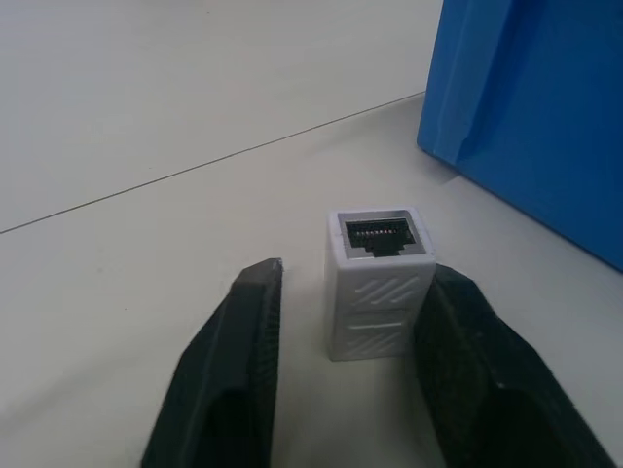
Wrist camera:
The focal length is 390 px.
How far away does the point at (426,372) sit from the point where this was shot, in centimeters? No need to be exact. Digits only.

8

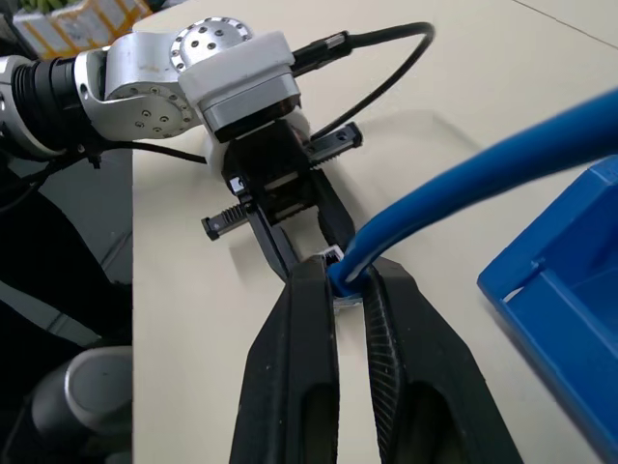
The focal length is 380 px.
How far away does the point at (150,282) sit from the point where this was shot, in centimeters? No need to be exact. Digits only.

26

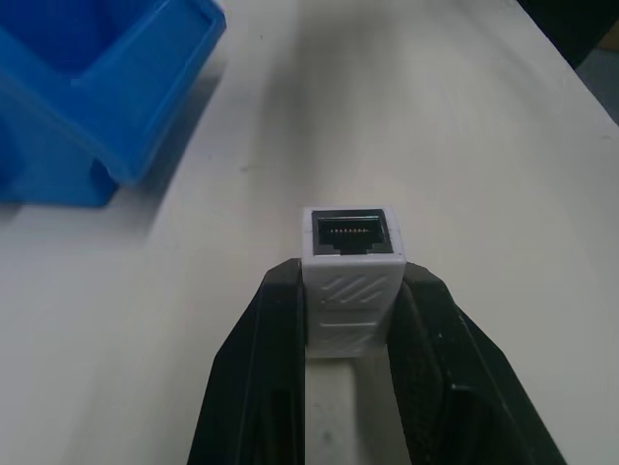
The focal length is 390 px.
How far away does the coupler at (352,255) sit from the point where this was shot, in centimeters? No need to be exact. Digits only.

8

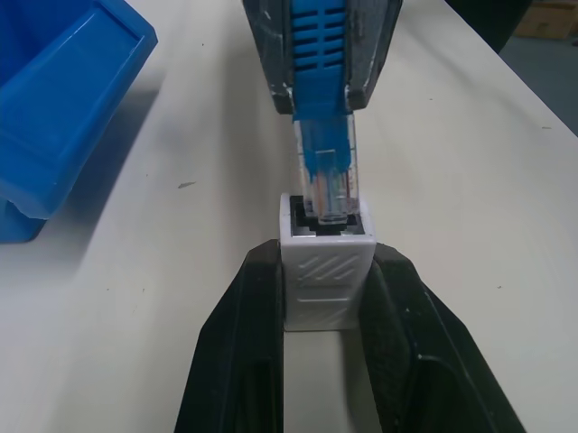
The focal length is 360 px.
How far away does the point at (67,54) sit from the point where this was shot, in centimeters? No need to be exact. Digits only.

12

